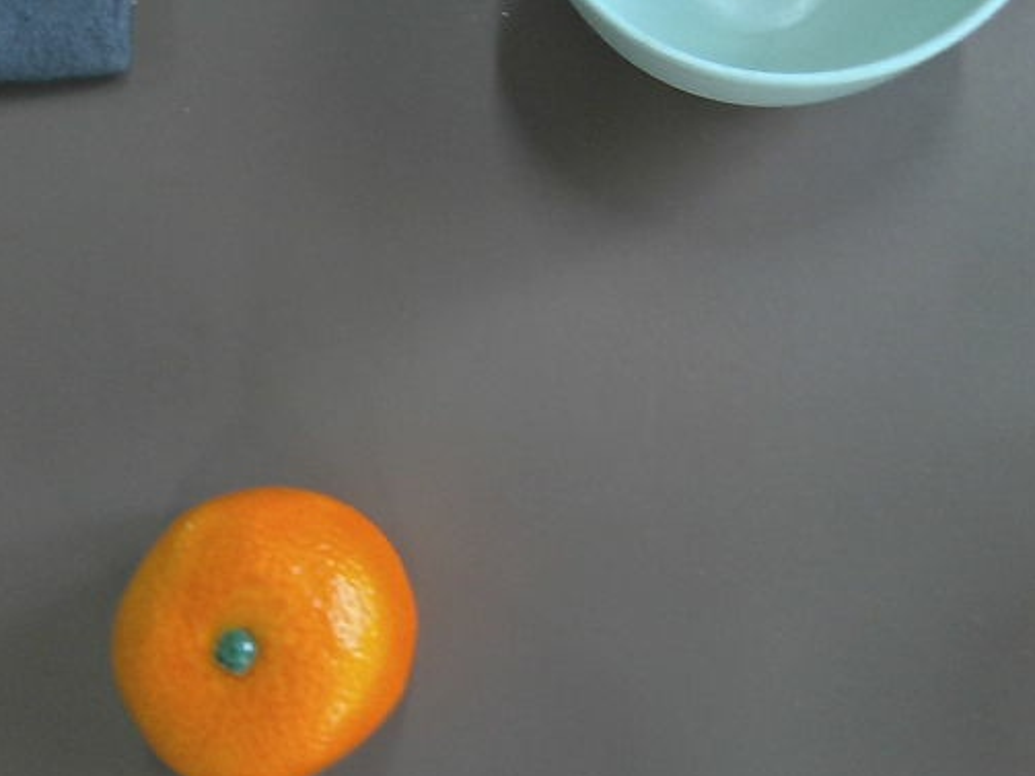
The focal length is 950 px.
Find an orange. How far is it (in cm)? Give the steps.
Location: (264, 637)
Opposite edges: (188, 511), (340, 758)
Apparent size = √((340 − 188)² + (758 − 511)²) = 290 px
Real size ≈ 6.7 cm
Depth = focal length × real size ÷ apparent size = 950 × 6.7 ÷ 290 = 21.9 cm
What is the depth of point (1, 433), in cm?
28.3
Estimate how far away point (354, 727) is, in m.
0.219
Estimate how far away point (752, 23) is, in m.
0.282
